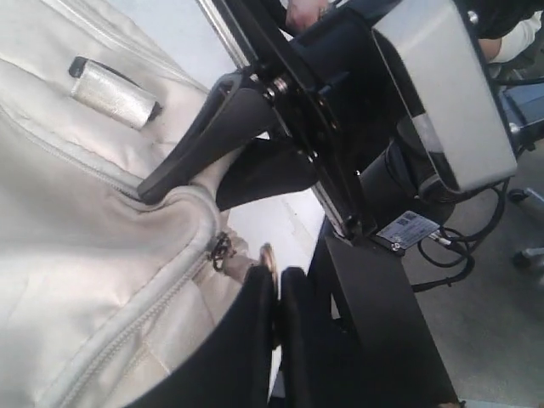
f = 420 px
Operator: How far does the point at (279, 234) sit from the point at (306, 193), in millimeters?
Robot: Around 73 mm.
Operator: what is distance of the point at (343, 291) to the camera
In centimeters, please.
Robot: Its depth is about 46.4 cm.
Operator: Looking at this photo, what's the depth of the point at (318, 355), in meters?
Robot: It's about 0.074 m away.
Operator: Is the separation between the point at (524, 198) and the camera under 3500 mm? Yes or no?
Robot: yes
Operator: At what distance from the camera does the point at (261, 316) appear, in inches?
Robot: Depth: 3.5 in.
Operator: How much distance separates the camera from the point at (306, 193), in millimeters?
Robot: Close to 501 mm.
